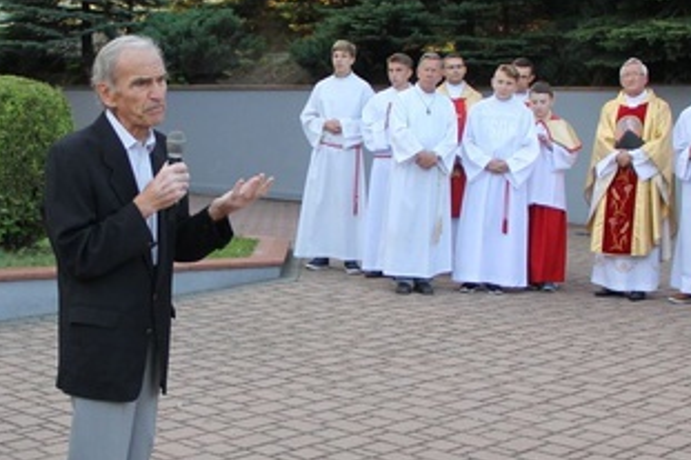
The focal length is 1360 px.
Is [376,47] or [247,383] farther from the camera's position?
[376,47]

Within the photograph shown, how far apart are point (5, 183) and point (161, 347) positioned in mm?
6654

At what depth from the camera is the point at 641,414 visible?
8089 millimetres

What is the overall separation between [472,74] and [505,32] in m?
1.02

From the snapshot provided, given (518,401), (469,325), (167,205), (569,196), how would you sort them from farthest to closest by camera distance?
(569,196), (469,325), (518,401), (167,205)

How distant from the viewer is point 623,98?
1260cm

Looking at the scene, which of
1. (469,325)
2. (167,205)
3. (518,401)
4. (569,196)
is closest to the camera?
(167,205)

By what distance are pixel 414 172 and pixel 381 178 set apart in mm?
569

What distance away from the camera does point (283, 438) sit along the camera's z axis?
719cm

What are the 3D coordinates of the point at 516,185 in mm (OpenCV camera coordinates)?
(1539, -402, 12547)

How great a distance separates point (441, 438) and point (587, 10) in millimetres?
15147

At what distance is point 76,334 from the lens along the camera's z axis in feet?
14.5

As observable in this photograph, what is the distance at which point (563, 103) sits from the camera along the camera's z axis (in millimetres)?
20243

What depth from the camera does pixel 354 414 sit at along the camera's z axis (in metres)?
7.76

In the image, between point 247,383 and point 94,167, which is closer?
point 94,167

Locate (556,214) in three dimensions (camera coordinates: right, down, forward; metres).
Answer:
(1.96, -0.14, 12.95)

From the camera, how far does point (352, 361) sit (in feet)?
30.3

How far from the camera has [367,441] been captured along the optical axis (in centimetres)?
721

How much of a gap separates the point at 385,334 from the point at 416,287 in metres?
2.27

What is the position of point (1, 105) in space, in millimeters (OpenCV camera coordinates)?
(-2787, -1010, 10811)

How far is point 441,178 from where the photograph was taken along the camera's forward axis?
40.6 feet

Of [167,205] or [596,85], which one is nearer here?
[167,205]

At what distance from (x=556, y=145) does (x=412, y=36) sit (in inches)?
361
